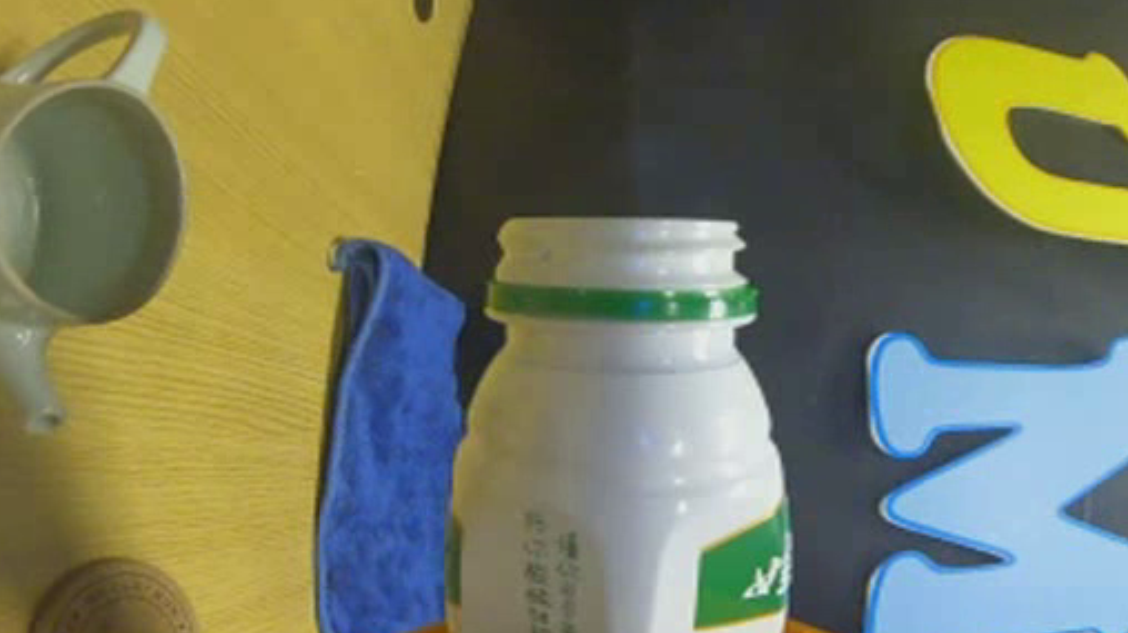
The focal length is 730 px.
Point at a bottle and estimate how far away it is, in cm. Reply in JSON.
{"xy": [618, 525], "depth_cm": 9.4}
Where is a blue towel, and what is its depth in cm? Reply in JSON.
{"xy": [391, 363], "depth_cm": 36.0}
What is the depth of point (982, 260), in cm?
51.2
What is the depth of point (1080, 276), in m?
0.500
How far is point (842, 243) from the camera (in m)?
0.528
